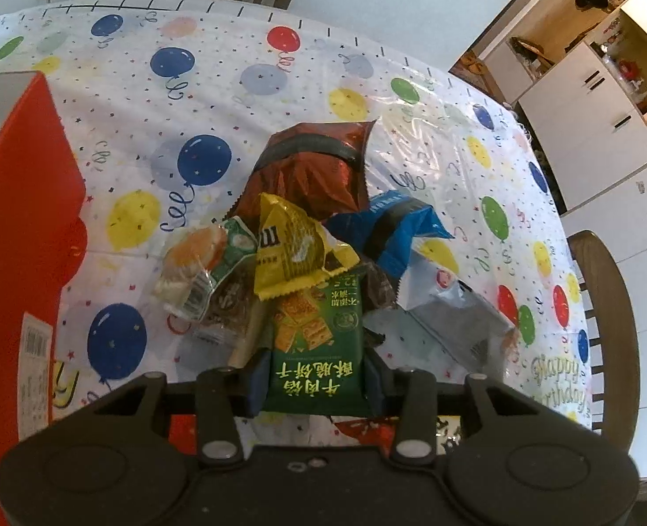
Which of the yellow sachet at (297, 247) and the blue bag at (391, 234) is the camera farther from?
The blue bag
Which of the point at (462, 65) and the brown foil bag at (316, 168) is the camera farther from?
The point at (462, 65)
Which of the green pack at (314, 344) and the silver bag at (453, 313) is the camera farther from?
The silver bag
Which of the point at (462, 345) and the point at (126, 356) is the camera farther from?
The point at (462, 345)
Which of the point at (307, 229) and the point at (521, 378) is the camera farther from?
The point at (521, 378)
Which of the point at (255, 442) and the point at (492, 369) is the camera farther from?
The point at (492, 369)
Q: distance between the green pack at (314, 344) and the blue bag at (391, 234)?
0.103 m
